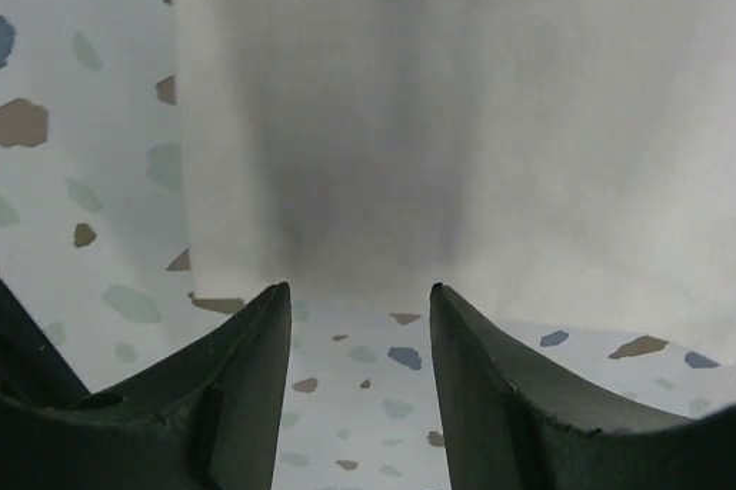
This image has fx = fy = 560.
Q1. The white fabric seen at (525,92), relative to the gripper: left side or right side? Use a full sentence.
A1. The white fabric seen at (525,92) lies to the gripper's right.

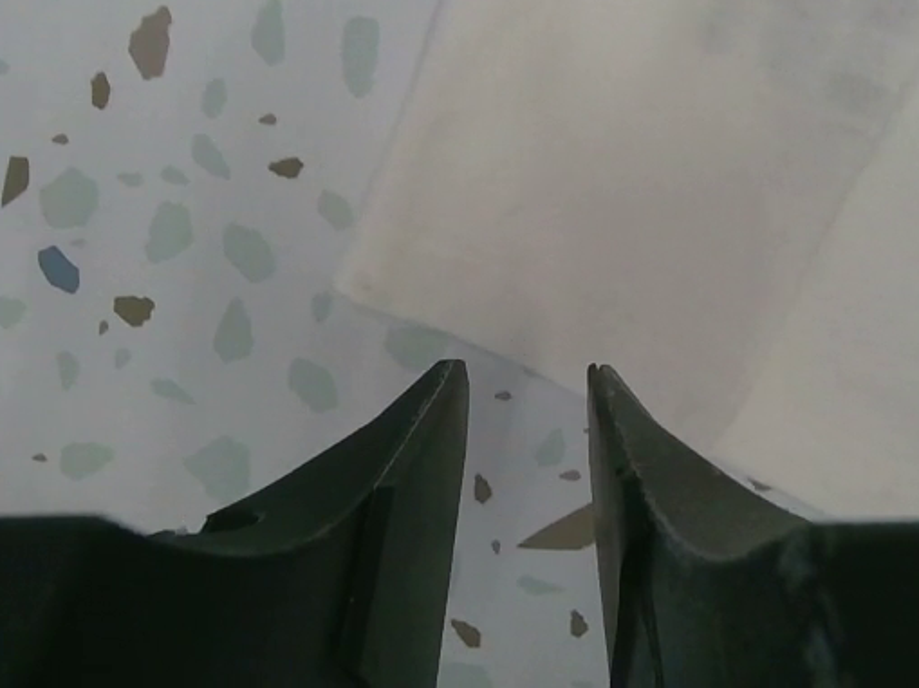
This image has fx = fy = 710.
Q2. The white fabric seen at (699,15), relative to the gripper: left side or right side? Use a full sentence.
A2. The white fabric seen at (699,15) lies to the gripper's right.

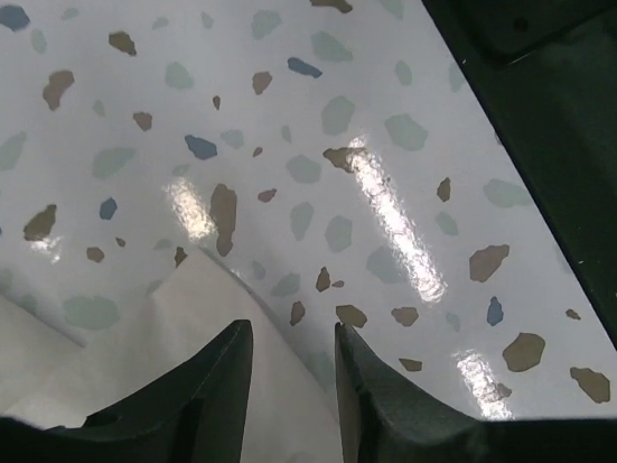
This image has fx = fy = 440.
Q3. The white fabric seen at (13,367), relative to the gripper: left side or right side? Use a full sentence.
A3. The white fabric seen at (13,367) lies to the gripper's left.

